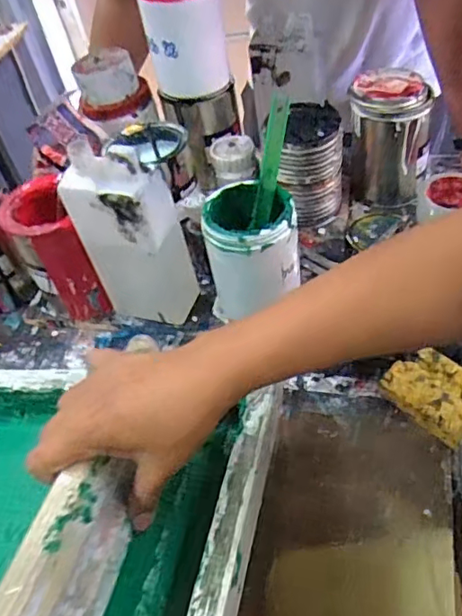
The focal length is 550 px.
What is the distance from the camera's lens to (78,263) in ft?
2.106

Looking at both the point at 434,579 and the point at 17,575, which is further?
the point at 434,579

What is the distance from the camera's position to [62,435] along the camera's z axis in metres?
0.364

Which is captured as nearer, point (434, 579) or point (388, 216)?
point (434, 579)

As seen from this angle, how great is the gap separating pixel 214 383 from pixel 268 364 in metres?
0.037

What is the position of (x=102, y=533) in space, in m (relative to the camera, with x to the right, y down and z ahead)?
(-0.086, 0.152, 0.378)

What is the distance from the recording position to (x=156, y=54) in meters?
0.725

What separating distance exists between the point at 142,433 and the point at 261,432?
0.456 feet

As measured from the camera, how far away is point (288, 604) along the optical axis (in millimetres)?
626

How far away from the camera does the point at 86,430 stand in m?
0.357

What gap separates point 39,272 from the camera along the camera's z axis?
2.157 feet

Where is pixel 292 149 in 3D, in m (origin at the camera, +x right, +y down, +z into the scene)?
(0.077, -0.196, 0.674)

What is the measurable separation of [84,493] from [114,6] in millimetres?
759

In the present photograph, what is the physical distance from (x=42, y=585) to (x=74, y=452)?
7.6 cm

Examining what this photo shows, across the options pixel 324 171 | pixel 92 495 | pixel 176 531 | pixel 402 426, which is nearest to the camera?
pixel 92 495

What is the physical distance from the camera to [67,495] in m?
0.356

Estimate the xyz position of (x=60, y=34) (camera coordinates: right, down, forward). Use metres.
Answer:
(-0.621, -1.005, 2.077)

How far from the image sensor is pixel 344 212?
779mm

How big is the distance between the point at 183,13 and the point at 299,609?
71.6 cm

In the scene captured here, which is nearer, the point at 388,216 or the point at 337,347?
the point at 337,347

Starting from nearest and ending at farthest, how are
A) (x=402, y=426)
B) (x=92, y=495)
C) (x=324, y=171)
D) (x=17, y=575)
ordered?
(x=17, y=575) → (x=92, y=495) → (x=402, y=426) → (x=324, y=171)

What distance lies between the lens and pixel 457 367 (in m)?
0.536

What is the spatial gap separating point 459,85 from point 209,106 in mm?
410
